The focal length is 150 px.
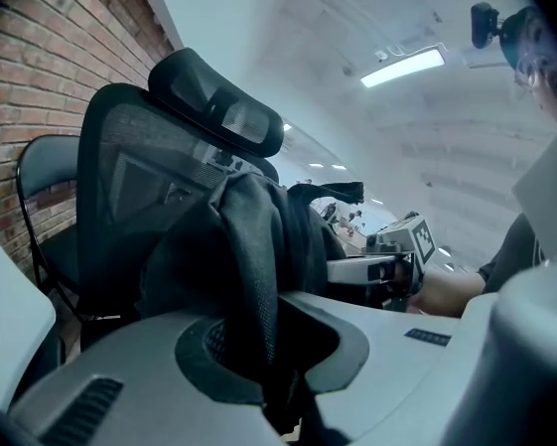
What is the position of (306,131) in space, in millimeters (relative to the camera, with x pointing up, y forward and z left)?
(1731, 2573, -556)

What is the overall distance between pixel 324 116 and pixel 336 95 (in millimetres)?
452

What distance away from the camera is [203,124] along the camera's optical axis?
0.282 m

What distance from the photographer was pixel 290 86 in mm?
2056

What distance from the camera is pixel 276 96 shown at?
213.9 centimetres

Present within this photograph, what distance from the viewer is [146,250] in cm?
25.7

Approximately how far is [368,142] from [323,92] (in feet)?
4.688

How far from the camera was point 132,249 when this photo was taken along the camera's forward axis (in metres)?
0.232

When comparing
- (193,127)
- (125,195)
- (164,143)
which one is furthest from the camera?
(193,127)

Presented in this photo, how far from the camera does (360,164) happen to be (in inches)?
121.39

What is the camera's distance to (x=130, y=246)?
228 millimetres

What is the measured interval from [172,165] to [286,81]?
2915mm

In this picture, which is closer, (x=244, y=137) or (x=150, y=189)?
(x=150, y=189)

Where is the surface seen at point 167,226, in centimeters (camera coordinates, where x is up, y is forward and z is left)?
(-1.1, 28.7, 25.1)

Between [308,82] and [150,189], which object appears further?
[308,82]

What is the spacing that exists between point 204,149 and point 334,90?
3.057 metres

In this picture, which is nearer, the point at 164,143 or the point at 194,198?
the point at 164,143

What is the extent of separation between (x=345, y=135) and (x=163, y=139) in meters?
3.325

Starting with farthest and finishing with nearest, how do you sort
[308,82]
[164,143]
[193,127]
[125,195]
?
[308,82] > [193,127] > [164,143] > [125,195]

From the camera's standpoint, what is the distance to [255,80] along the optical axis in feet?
6.289

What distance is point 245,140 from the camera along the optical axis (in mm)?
364

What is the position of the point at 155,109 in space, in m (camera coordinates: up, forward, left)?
(0.226, 0.194, 0.239)

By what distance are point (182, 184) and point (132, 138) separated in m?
0.143
